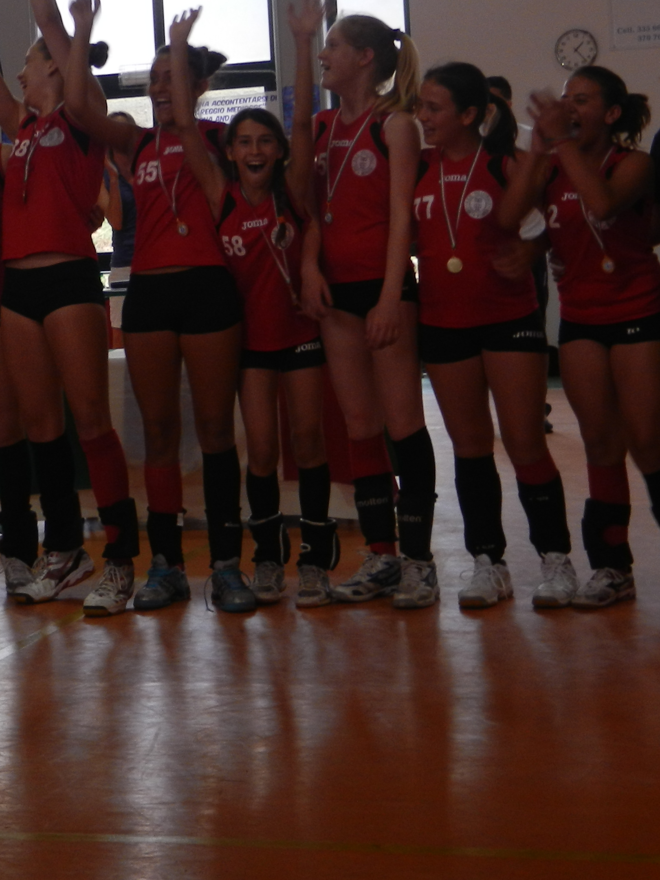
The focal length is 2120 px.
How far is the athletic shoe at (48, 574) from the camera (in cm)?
657.1
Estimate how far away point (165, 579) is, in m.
6.366
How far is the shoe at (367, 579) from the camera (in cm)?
658.1
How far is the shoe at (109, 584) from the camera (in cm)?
631.0
